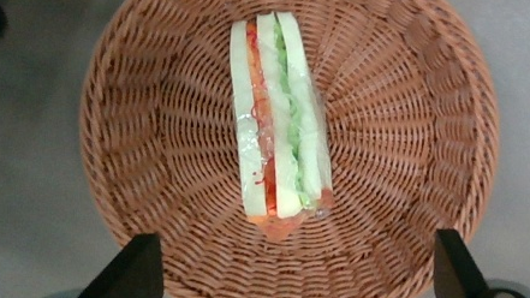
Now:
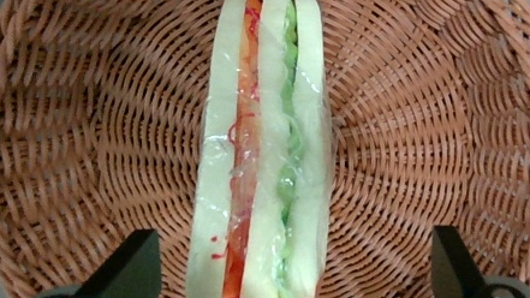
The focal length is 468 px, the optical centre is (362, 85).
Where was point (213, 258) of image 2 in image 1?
[256, 184]
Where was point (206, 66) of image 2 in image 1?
[227, 78]
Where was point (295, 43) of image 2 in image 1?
[283, 48]
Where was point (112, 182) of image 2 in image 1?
[180, 175]
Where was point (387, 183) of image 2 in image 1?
[373, 134]
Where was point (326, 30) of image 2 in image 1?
[305, 35]
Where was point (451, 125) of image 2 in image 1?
[410, 83]
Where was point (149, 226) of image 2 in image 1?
[212, 202]
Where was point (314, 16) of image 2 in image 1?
[293, 27]
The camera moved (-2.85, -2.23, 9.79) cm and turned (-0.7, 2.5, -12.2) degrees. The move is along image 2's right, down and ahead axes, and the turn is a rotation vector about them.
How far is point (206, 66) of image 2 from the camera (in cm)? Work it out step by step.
Match in image 1: (227, 78)
Lens distortion: small
Without the rotation = (227, 78) rotated by (0.7, -2.5, 12.2) degrees = (210, 41)
Disparity in y = 41 - 66 = -25 px
Pixels from centre = 41 - 85 = -44 px
Depth = (focal length * move down - pixels from centre * move ahead) / disparity = (468 * (-2.23) - (-44) * 9.79) / (-25) = (-1043.64 - (-430.76)) / (-25) = -612.88 / (-25) = 24.5 cm
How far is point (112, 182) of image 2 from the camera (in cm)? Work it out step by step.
Match in image 1: (180, 175)
Lens distortion: small
Without the rotation = (180, 175) rotated by (0.7, -2.5, 12.2) degrees = (142, 127)
Disparity in y = 127 - 182 = -55 px
Pixels from centre = 127 - 85 = 42 px
Depth = (focal length * move down - pixels from centre * move ahead) / disparity = (468 * (-2.23) - 42 * 9.79) / (-55) = (-1043.64 - 411.18) / (-55) = -1454.82 / (-55) = 26.5 cm
